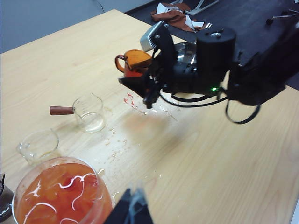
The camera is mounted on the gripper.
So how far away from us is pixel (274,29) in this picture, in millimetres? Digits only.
2661
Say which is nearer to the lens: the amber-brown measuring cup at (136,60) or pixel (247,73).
pixel (247,73)
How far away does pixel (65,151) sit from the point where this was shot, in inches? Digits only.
16.4
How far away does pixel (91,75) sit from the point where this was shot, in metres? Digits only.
0.579
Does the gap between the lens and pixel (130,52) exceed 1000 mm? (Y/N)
N
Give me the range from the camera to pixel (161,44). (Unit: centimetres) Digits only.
35.6
